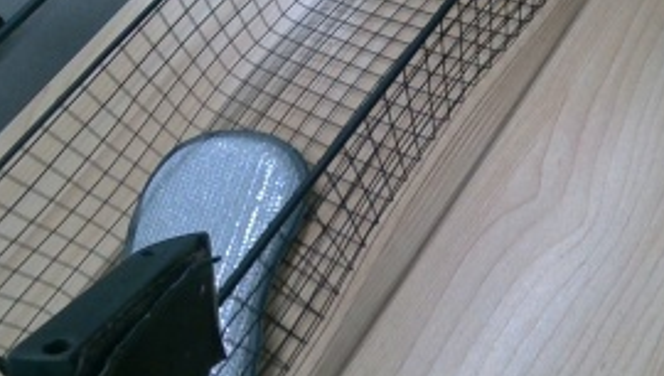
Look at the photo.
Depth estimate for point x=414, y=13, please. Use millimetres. Its depth is about 325 millimetres.
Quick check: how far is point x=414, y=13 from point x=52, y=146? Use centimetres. 25.5 centimetres or so.
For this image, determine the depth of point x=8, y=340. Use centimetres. Close to 31.3 centimetres.
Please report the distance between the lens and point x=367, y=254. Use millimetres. Close to 257 millimetres.
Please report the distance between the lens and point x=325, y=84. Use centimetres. The depth is 32.2 centimetres.
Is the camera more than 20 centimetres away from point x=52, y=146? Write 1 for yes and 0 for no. 1
